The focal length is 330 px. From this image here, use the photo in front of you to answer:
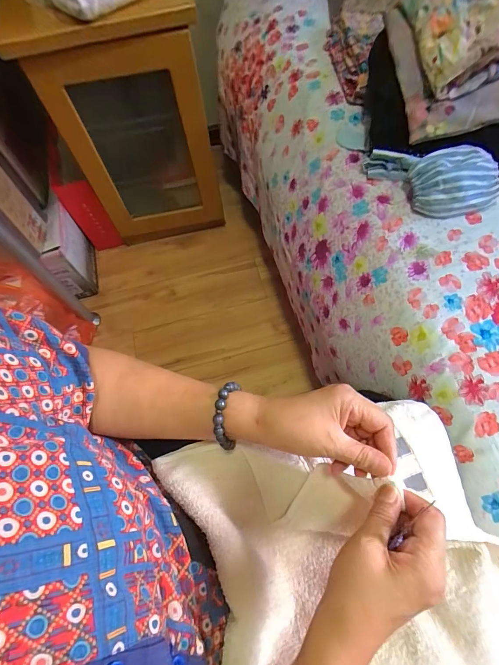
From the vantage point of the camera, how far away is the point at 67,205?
3.629 feet

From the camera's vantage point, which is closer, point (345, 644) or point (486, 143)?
point (345, 644)

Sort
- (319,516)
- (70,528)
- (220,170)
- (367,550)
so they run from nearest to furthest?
1. (70,528)
2. (367,550)
3. (319,516)
4. (220,170)

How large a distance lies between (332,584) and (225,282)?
3.132 feet

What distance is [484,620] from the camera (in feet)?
0.889

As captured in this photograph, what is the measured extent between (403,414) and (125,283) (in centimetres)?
101.6

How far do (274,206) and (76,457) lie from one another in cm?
68.5

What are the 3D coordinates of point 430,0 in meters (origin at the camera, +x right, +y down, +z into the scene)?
(0.259, -0.467, 0.511)

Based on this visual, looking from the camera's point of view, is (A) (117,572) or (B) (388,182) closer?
(A) (117,572)

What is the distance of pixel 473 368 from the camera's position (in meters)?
0.404

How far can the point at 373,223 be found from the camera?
535mm

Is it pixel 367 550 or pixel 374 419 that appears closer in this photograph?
pixel 367 550

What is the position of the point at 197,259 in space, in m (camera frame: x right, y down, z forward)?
(-0.169, -0.235, 1.150)

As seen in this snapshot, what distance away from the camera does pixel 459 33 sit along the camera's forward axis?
19.11 inches

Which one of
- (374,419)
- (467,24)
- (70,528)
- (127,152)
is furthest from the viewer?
(127,152)

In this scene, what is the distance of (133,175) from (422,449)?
1041 mm

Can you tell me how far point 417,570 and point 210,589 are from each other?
192 millimetres

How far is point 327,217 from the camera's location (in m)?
0.600

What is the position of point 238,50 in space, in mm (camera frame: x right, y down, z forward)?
(-22, -647, 845)

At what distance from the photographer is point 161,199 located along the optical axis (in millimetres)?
1066

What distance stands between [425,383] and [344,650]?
0.324m

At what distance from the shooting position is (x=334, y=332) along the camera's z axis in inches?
22.79

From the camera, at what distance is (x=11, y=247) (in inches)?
34.31
